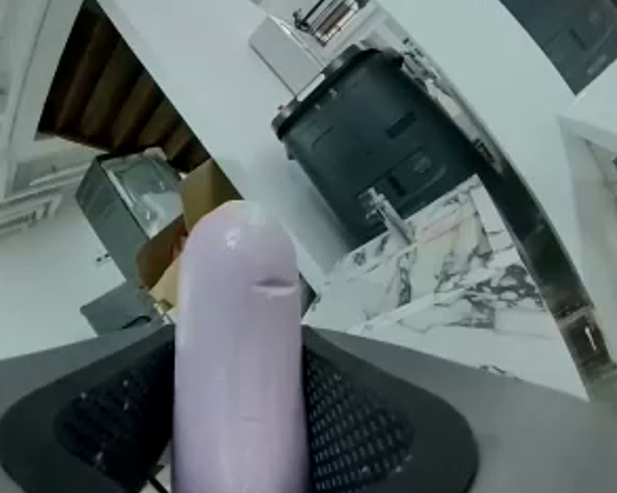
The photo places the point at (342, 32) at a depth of 4.18 metres.
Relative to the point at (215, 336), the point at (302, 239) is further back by 1.20 metres.
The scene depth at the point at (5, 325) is 2.34 metres.
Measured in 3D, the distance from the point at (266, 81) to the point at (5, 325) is 3.39 metres.
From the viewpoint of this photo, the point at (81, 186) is 1.77 metres away.
